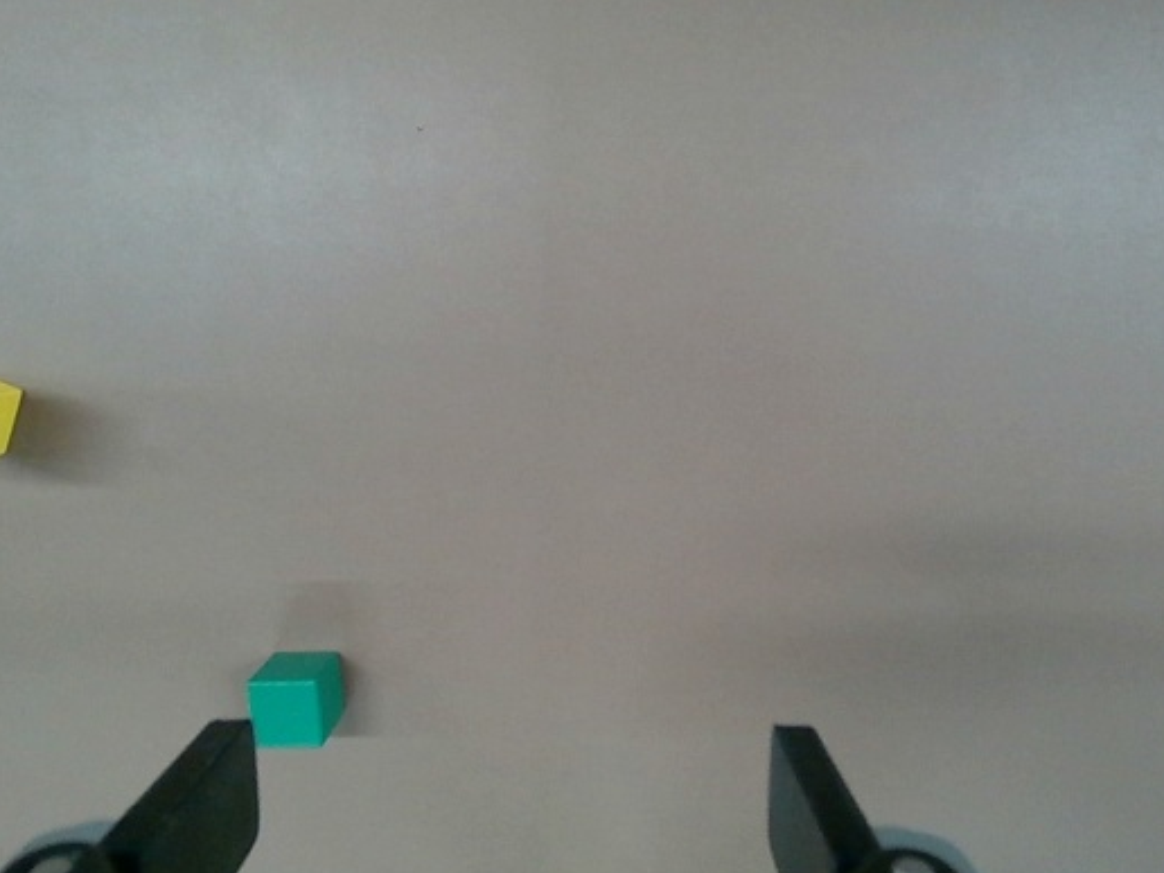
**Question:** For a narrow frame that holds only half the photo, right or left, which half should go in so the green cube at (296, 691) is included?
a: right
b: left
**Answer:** b

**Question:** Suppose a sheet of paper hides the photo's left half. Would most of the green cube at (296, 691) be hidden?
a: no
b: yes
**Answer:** b

